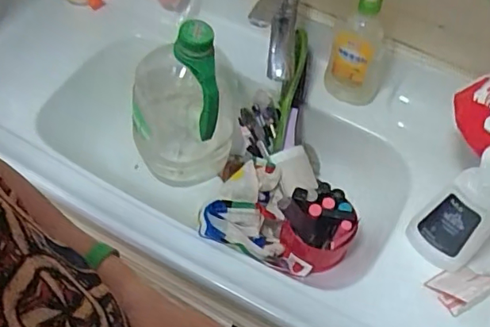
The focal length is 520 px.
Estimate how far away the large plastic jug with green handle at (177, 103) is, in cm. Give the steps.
Edge pixels: (188, 18), (187, 186)
Real size ≈ 26.0 cm
Size in pixels = sqrt((188 - 187)^2 + (186 - 18)^2) = 168 px
Distance from the camera = focal length * real size / size in pixels = 520 * 26.0 / 168 = 80.5 cm
